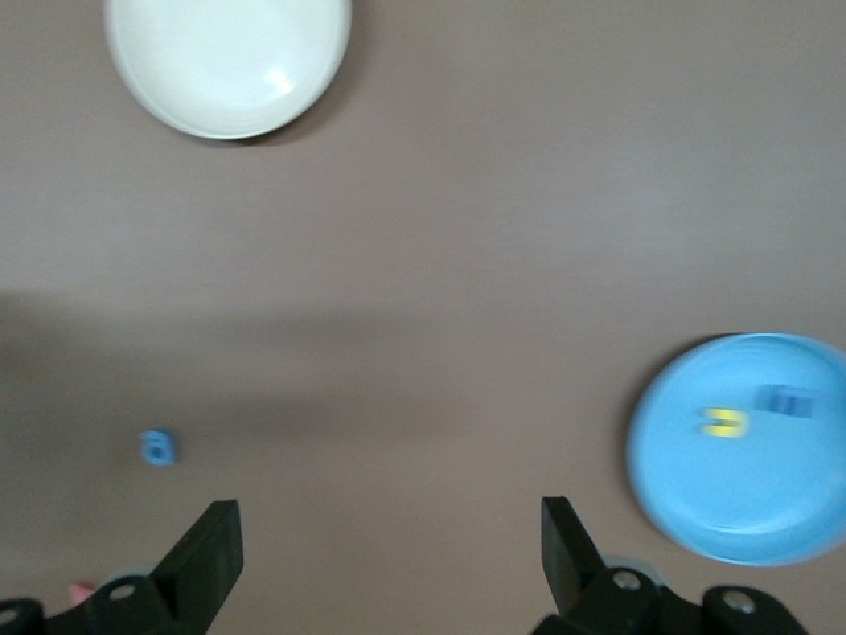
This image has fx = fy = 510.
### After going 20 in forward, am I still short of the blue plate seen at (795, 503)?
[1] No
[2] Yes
1

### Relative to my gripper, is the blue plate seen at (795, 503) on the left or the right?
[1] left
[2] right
2

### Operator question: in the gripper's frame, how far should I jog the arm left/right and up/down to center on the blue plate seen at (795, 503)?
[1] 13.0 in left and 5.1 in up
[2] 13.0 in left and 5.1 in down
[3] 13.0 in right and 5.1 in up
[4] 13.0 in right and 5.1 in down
4

